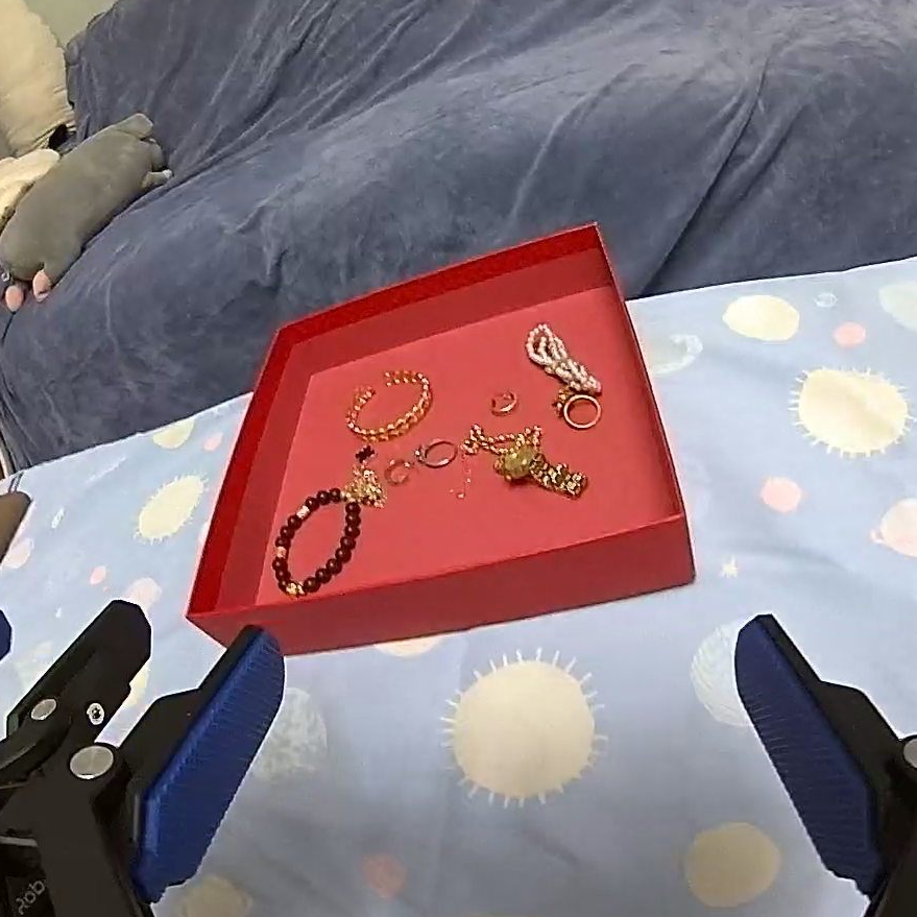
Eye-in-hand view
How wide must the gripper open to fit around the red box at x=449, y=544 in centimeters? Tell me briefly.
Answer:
Somewhere near 25.3cm.
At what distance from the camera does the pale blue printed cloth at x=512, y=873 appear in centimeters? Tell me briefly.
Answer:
Maybe 20.7cm.
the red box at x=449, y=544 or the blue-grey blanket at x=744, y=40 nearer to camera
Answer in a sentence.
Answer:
The red box is closest.
